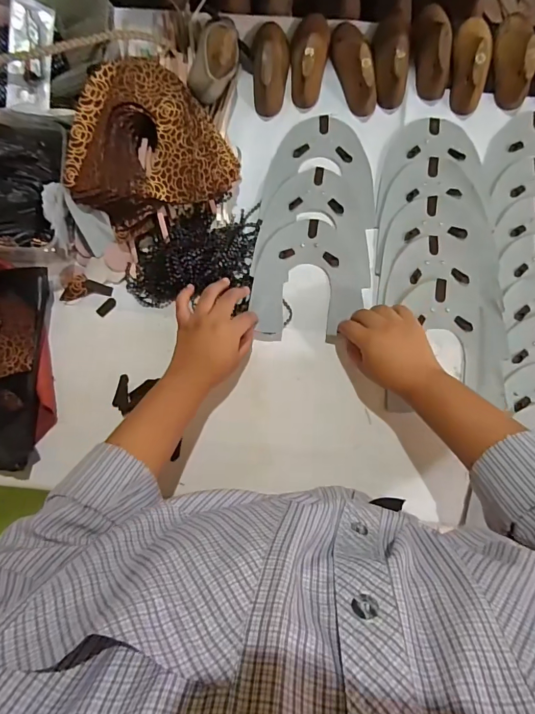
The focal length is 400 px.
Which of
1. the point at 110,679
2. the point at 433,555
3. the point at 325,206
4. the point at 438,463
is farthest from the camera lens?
the point at 325,206

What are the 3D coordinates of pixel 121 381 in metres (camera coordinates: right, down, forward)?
(-0.182, 0.030, 0.500)

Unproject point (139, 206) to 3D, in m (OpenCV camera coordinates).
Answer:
(-0.155, -0.183, 0.486)

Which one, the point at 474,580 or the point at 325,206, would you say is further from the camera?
the point at 325,206

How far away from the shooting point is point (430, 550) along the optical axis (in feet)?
0.752

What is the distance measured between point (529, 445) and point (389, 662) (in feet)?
0.821

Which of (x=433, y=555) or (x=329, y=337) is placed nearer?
(x=433, y=555)

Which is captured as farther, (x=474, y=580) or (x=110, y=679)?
(x=474, y=580)

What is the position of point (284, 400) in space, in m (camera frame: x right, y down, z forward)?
(0.021, 0.054, 0.498)

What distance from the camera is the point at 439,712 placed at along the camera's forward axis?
15.1cm

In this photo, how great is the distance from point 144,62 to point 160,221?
18.7cm

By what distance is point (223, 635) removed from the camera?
0.168 m

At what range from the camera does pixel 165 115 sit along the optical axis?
1.547 feet

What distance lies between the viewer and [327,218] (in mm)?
533

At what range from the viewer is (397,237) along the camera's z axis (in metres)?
0.524

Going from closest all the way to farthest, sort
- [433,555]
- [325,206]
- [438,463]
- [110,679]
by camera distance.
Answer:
[110,679] < [433,555] < [438,463] < [325,206]

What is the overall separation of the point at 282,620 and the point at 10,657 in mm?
116

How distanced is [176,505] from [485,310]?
42.9cm

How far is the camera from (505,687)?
158 millimetres

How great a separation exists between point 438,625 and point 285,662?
0.250ft

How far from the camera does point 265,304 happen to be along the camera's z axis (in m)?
0.510

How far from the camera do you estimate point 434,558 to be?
0.729ft

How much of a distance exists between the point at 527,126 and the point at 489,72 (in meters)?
0.095
